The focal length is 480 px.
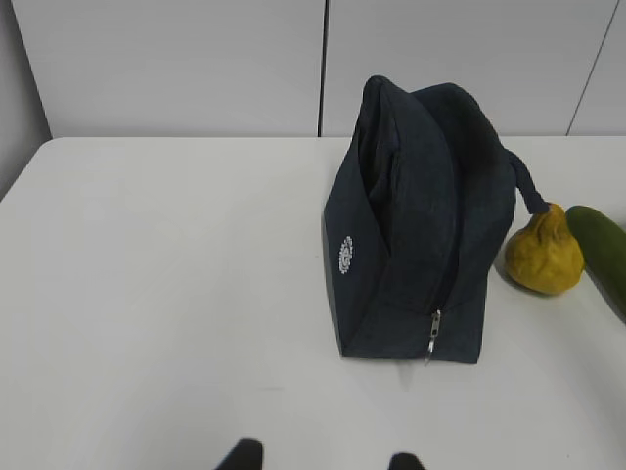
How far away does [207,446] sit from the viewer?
325 millimetres

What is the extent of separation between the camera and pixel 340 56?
562 mm

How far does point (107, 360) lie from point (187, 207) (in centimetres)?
17.2

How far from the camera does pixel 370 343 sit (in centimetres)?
36.3

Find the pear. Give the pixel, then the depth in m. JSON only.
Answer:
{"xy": [543, 253], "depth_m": 0.404}

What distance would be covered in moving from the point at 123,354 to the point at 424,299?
23.0 cm

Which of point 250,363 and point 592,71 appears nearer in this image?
point 250,363

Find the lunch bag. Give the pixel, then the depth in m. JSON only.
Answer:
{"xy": [422, 245], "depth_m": 0.314}

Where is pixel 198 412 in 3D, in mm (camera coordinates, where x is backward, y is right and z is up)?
(-341, -83, -134)

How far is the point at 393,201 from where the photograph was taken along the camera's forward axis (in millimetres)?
313

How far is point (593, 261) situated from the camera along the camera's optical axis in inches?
17.89

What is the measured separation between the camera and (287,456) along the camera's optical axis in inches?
12.68

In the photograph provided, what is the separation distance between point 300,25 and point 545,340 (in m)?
0.398

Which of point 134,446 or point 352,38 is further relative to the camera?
point 352,38

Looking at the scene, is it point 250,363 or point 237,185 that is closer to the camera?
point 250,363

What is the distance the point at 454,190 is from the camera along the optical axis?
1.030ft

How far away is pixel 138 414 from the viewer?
1.109 feet

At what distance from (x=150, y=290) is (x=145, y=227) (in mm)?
77

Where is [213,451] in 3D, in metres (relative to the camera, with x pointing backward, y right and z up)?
(-0.323, -0.068, -0.153)
